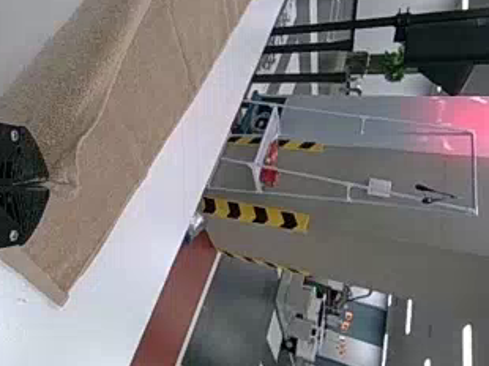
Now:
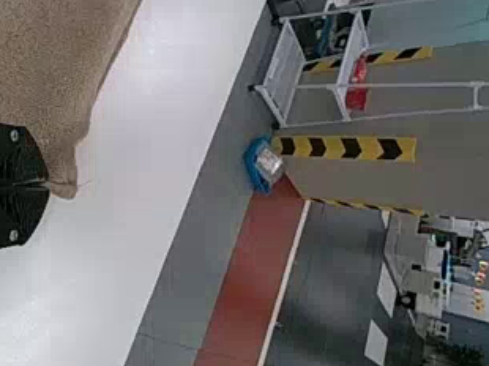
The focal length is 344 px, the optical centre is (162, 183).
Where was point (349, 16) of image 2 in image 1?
[268, 108]
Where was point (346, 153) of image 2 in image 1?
[256, 219]
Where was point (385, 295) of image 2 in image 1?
[273, 339]
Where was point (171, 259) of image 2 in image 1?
hidden
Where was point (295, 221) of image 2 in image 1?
[207, 271]
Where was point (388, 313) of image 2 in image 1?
[274, 356]
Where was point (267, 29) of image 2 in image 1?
hidden
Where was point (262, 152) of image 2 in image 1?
hidden
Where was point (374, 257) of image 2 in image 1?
[267, 304]
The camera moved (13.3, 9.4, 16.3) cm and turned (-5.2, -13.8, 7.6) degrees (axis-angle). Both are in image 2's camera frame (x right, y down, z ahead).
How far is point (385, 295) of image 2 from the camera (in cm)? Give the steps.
In image 1: (273, 339)
Lens distortion: small
Corrected for the turn = (273, 339) rotated by (5.2, 13.8, -7.6) degrees = (388, 296)
Disparity in x = 388 − 385 = 3 px, too small to triangulate
Estimated depth ≈ 589.4 cm
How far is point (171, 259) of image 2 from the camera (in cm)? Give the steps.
In image 1: hidden, so can't triangulate
Estimated depth ≈ 163.8 cm
